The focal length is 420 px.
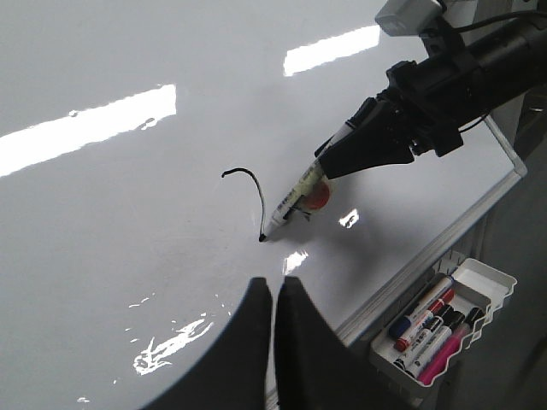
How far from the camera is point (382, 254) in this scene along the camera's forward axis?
44.2 cm

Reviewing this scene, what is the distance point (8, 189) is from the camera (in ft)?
0.955

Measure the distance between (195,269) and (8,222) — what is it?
133 mm

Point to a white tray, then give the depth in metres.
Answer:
(493,274), 0.703 metres

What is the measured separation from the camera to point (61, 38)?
342mm

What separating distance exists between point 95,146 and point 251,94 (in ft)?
0.534

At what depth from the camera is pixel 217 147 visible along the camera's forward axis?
0.385m

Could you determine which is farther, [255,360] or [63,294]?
[63,294]

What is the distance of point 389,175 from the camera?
48.9 centimetres

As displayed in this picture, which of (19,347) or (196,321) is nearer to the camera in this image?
(19,347)

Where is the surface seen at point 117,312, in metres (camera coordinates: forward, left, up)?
(0.299, 0.110, -0.087)

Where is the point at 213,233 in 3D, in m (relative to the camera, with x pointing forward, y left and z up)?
(0.355, 0.051, -0.038)

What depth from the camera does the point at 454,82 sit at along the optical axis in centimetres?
31.7

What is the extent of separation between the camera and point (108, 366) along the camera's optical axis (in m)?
0.285

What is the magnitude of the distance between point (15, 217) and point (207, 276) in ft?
0.463

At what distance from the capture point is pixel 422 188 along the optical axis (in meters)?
0.510

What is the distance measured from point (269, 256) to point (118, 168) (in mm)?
147

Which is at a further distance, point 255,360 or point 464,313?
point 464,313

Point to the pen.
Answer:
[290,206]
